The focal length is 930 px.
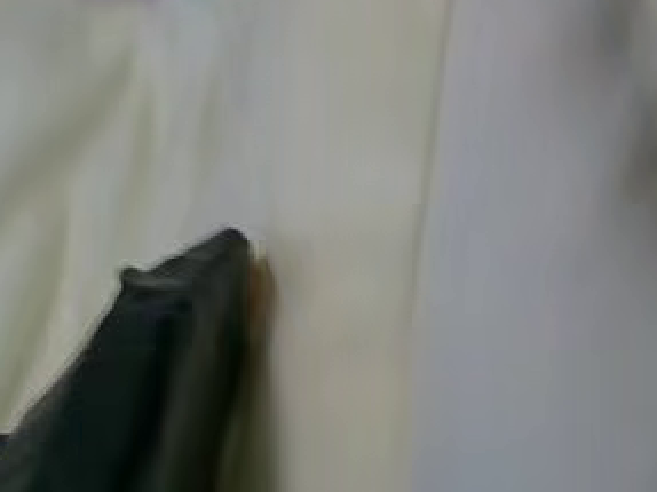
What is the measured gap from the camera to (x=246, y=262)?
0.101 metres

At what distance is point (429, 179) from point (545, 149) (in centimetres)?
1.4

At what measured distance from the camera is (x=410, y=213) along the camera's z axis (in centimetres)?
10.5

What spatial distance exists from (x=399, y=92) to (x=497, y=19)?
1.7cm

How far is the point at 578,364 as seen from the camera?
0.091 m

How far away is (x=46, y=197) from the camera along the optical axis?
19.4 centimetres

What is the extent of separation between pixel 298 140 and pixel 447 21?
0.025 m

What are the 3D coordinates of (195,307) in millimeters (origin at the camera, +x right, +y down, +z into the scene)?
(-12, 6, 88)

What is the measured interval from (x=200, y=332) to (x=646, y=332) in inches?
1.73

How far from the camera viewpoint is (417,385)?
94 millimetres

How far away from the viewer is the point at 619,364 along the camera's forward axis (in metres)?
0.090

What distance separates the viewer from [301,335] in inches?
4.09

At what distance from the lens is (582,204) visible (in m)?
0.100

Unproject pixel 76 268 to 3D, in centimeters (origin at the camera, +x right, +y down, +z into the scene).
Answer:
(-4.6, 0.4, 17.5)

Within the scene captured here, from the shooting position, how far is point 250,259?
0.344 ft

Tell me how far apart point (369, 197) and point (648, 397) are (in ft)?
0.127

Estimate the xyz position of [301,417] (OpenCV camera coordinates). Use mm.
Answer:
(-3, 18, 99)

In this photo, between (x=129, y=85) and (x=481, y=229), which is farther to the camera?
(x=129, y=85)

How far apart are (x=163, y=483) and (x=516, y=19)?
73mm

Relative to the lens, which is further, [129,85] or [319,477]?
[129,85]
